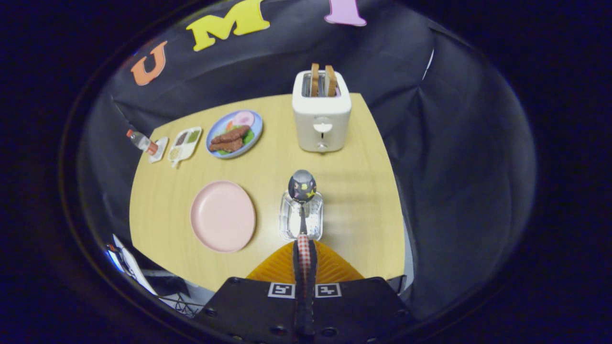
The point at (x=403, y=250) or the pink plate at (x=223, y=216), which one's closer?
The point at (x=403, y=250), I think.
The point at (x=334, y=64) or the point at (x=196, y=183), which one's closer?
The point at (x=196, y=183), I think.
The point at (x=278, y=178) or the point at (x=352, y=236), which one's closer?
The point at (x=352, y=236), I think.
